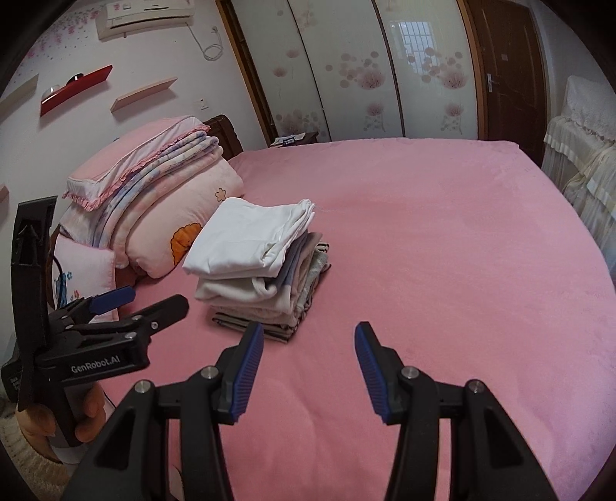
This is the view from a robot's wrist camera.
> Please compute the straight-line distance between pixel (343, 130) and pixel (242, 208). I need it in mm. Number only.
1833
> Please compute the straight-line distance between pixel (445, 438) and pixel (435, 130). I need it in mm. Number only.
2116
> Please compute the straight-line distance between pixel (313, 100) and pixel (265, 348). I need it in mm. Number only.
2142
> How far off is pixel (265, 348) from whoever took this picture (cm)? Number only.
46.5
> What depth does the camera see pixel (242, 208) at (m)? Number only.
0.526
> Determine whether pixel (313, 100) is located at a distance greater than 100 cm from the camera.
yes
